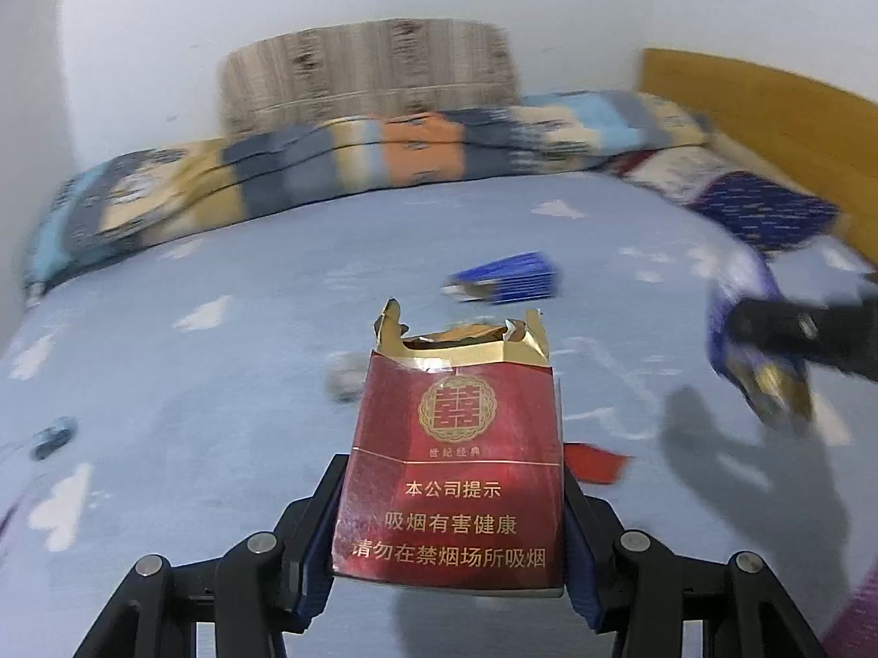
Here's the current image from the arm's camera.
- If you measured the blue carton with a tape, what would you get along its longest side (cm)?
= 12.2
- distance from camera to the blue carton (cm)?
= 39.2
